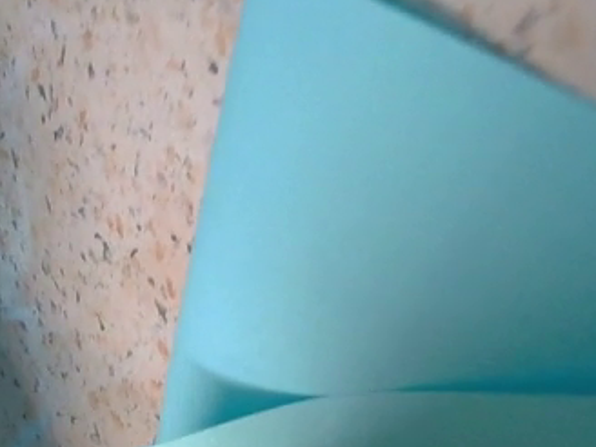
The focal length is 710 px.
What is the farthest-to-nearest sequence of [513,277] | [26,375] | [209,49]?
[26,375] > [209,49] > [513,277]

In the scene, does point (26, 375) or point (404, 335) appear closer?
point (404, 335)

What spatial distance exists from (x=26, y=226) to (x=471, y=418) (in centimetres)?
10.5

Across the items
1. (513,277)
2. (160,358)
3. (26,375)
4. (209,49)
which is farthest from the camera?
(26,375)

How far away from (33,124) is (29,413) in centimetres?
7.3

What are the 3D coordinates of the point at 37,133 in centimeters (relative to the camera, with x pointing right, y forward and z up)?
(-4.7, 13.0, 1.6)

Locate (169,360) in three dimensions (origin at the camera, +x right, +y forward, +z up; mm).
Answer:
(-20, 110, -22)

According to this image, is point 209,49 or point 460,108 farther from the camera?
point 209,49

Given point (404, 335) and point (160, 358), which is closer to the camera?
point (404, 335)

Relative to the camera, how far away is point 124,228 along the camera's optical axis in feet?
0.369

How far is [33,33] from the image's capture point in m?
0.123

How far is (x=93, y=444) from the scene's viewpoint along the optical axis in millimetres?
140

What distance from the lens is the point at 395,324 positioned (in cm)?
7.3

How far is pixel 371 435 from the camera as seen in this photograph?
0.078 meters

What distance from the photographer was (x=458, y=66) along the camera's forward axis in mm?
63

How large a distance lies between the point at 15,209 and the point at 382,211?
0.322 ft

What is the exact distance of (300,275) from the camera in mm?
83

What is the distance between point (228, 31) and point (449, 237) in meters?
0.037

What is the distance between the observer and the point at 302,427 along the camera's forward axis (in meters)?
0.087

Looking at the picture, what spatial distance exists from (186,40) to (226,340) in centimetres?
3.9

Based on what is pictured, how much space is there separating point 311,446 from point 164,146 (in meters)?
0.045

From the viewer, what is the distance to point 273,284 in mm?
86

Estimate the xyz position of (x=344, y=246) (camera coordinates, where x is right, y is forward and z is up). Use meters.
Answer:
(0.005, 0.077, -0.003)
